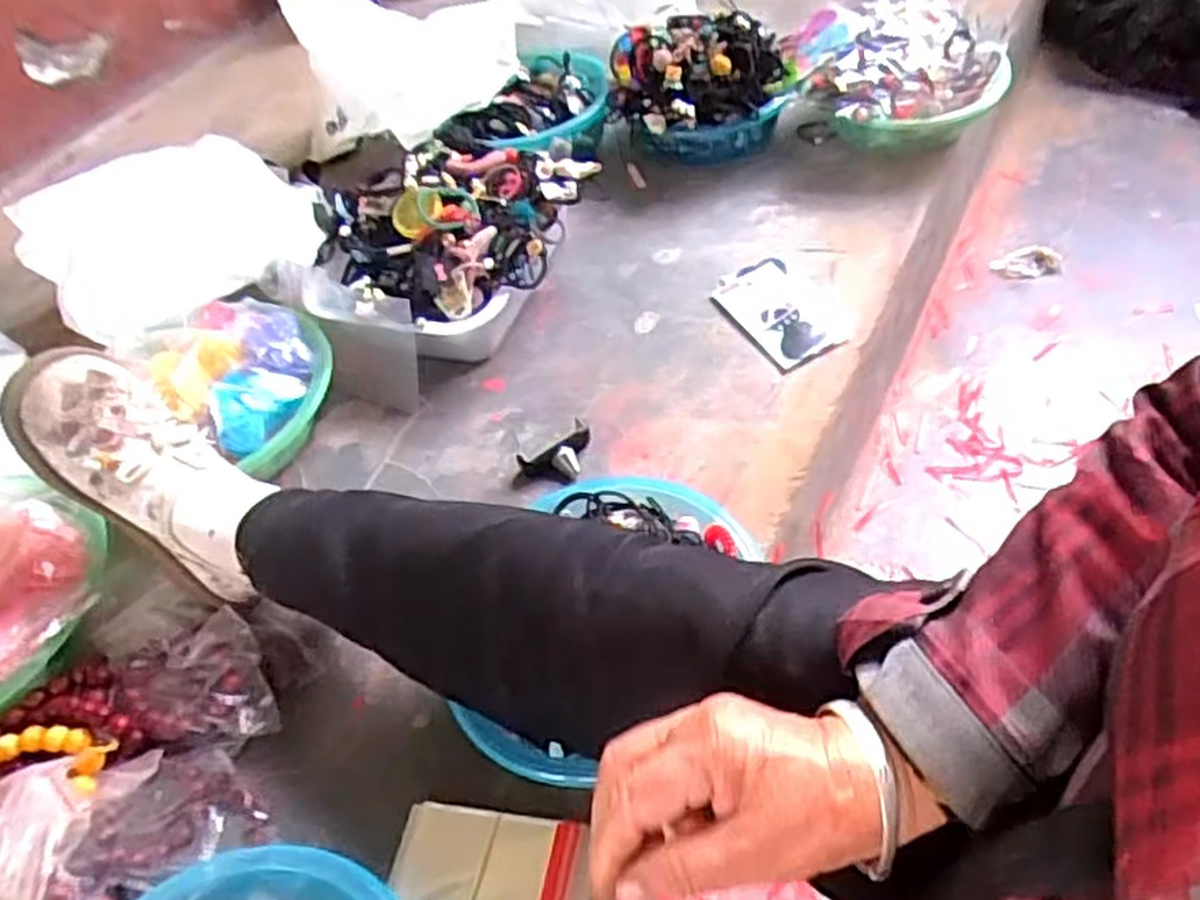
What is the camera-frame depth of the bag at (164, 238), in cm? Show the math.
Opposite edges: (57, 299), (316, 192)
Actual span across the view ≈ 30.6 cm
Span in pixels = √((316 − 57)² + (299 − 192)²) = 280 px
Focal length ≈ 880 px
Distance = focal length × actual span ÷ span in pixels = 880 × 30.6 ÷ 280 = 96.2 cm
